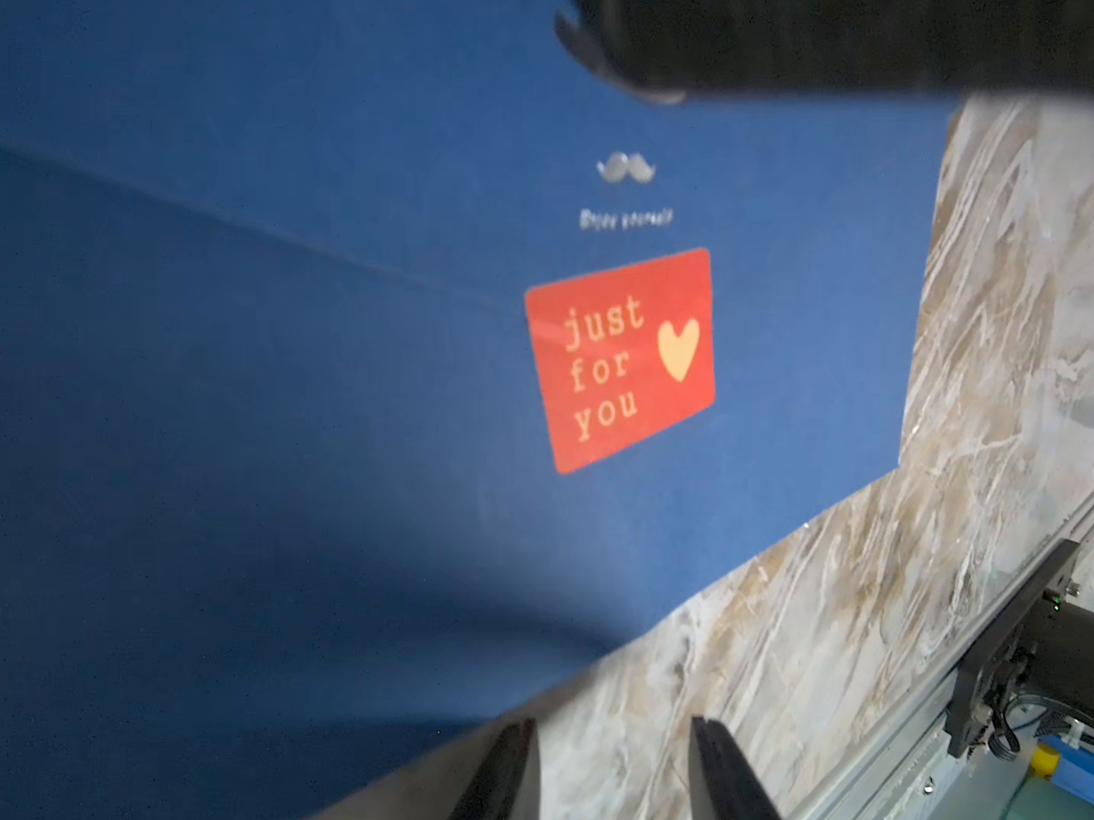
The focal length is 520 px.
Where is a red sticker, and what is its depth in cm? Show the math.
Position in the image: (617, 359)
Edge pixels: (612, 270), (649, 436)
Apparent span = √((649 - 612)² + (436 - 270)²) = 170 px
Real span ≈ 2.8 cm
Distance from the camera = focal length · real span / apparent span = 520 · 2.8 / 170 = 8.6 cm
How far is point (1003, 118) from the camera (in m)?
0.154
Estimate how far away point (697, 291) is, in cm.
9.2
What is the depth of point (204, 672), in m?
0.061
